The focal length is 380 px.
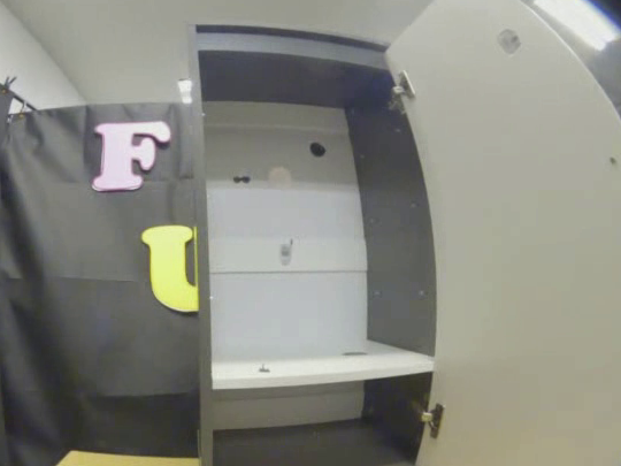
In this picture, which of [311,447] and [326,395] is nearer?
[311,447]

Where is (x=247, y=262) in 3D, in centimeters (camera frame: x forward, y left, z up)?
(77.9, 13.4, -7.3)

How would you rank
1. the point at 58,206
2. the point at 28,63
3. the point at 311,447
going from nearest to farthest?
1. the point at 311,447
2. the point at 58,206
3. the point at 28,63

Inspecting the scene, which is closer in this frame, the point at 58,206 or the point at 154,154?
the point at 58,206

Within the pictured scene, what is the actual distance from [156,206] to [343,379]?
0.996m

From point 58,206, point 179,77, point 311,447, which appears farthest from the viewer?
point 179,77

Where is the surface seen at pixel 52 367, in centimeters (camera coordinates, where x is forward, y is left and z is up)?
(81.5, 74.4, -44.7)

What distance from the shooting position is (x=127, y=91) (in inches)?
121.12

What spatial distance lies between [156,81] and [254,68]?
2953 millimetres

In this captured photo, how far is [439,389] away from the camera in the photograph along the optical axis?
0.510 m

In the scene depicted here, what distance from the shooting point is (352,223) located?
2.863 ft

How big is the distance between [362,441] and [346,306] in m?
0.333

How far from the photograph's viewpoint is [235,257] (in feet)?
2.539

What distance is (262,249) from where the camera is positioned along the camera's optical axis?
79.5 cm

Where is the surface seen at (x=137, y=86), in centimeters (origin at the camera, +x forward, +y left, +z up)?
(304.1, 148.5, 168.2)

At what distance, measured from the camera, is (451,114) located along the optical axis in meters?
0.524

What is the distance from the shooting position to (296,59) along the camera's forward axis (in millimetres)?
635

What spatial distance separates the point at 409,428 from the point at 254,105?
0.863m

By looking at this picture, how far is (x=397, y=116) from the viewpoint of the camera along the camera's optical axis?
68.6cm

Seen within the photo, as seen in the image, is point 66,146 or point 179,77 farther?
point 179,77

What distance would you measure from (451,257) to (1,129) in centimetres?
154.0

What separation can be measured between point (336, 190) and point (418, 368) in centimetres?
50.4

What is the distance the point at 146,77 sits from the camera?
2.941m
